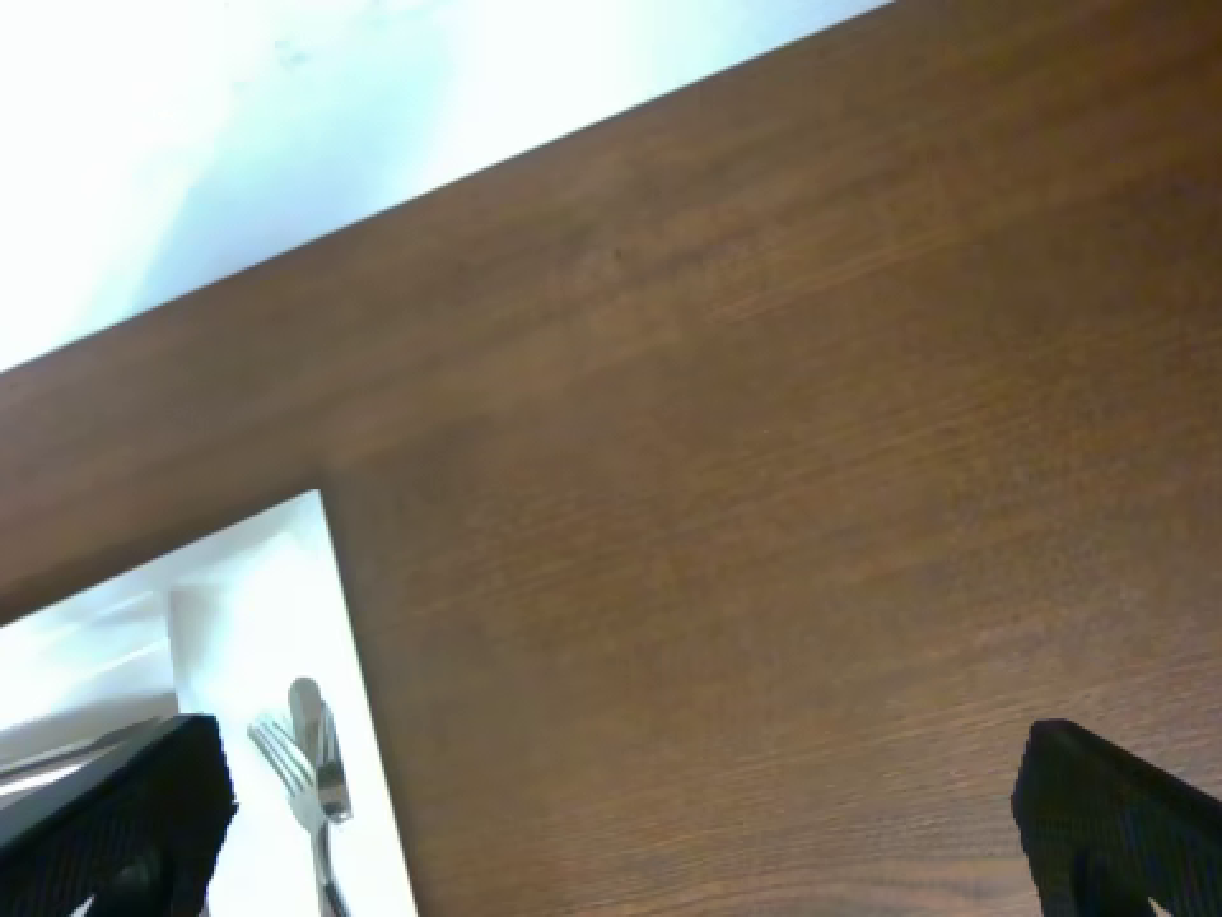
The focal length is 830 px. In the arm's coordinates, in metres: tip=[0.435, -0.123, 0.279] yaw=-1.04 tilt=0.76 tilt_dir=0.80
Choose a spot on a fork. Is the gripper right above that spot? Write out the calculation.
Fork: pixel (278, 750)
Where the gripper would land: (778, 723)
Error right in the image ≈ -0.245 m
Error up in the image ≈ -0.015 m
Image right, in the arm's axes = (cos(yaw), sin(yaw)) = (cos(-1.04), sin(-1.04)) = (0.506, -0.862)
Image up, in the arm's axes = (-sin(yaw), cos(yaw)) = (0.862, 0.506)
Move = error right × image right + error up × image up = -0.245 × (0.506, -0.862) + (-0.015) × (0.862, 0.506) = (-0.137, 0.204) m
Target = tip + move = (0.435, -0.123) + (-0.137, 0.204) = (0.298, 0.081) m
Distance to move = √((-0.137)² + 0.204²) = 0.246 m
Lined up (within 0.02 m)? 0.246 ≥ 0.02, so no
